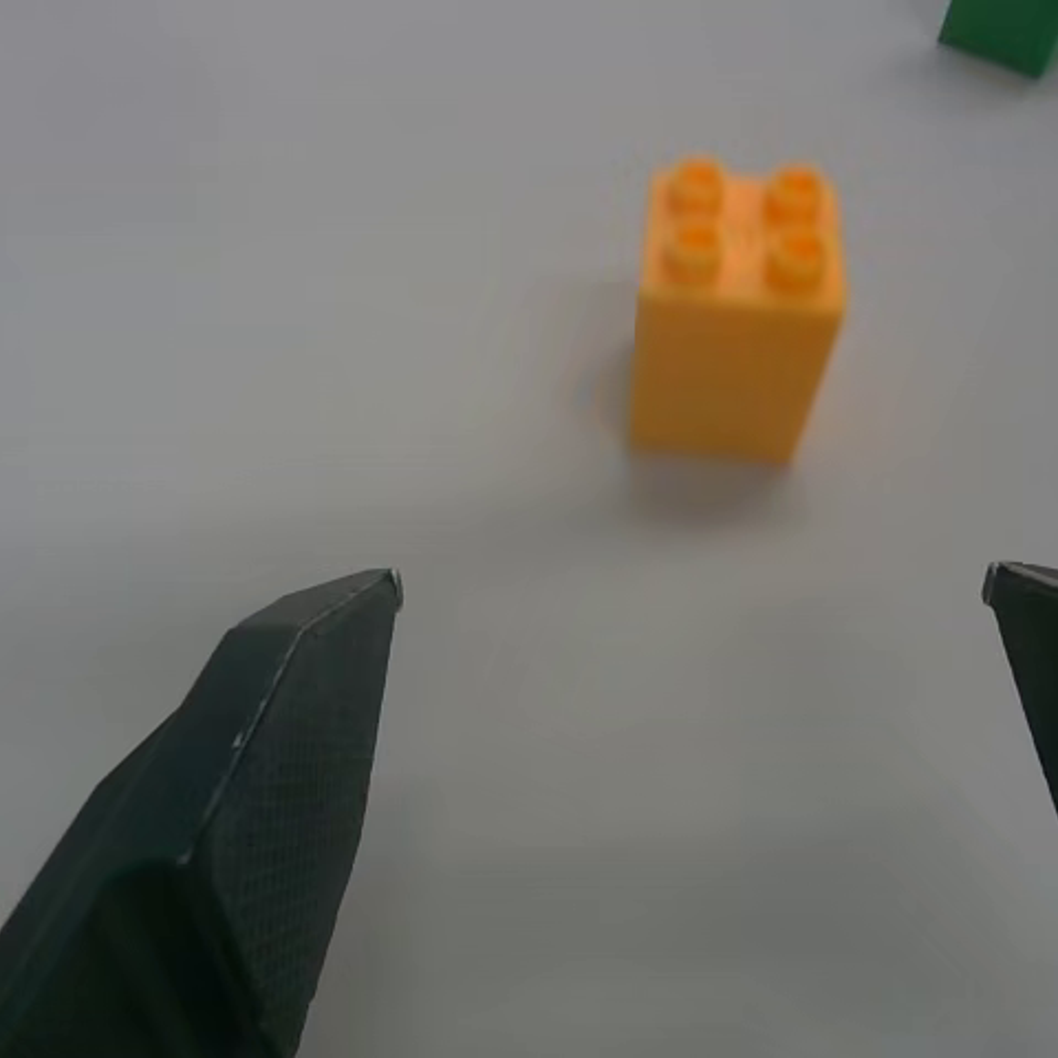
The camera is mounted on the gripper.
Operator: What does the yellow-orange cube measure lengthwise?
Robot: 4.8 cm.
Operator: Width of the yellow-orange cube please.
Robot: 3.1 cm.
